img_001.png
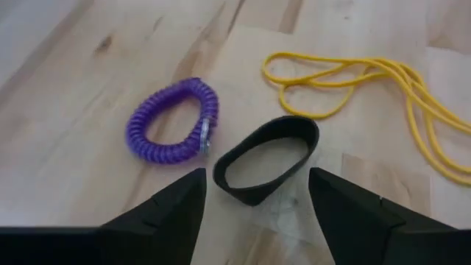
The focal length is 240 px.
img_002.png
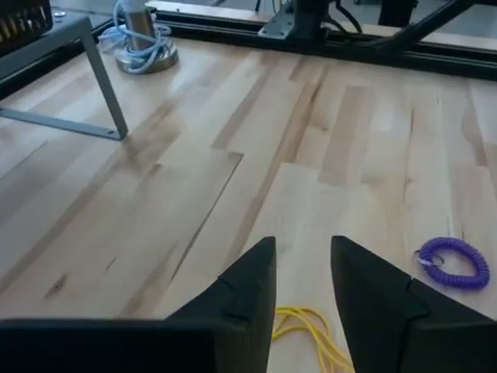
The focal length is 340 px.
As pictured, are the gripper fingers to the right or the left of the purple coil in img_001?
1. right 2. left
1. right

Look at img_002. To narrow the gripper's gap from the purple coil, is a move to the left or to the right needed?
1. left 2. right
2. right

